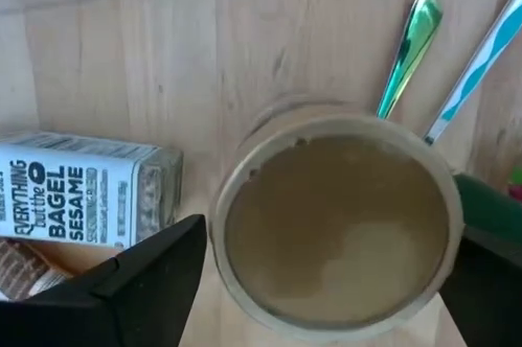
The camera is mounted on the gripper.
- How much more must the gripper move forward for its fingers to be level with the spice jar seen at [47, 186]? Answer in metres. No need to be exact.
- 0.03m
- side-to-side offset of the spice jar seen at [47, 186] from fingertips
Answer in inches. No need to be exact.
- left 4in
